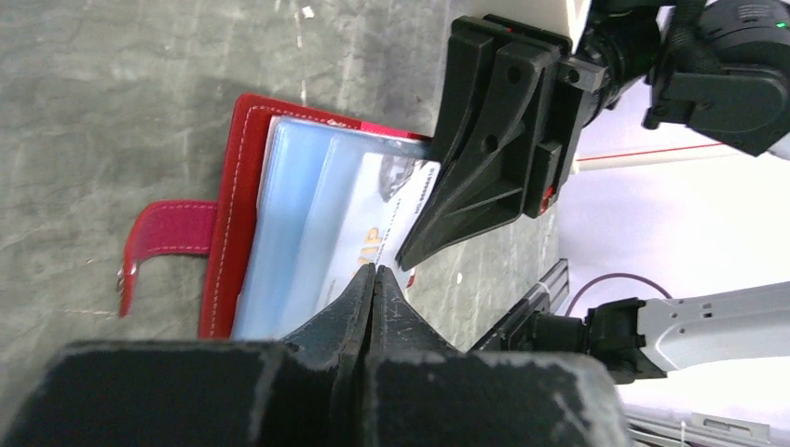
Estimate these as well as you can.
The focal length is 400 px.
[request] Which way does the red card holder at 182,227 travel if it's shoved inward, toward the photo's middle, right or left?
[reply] Right.
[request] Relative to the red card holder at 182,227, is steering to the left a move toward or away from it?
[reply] Toward.
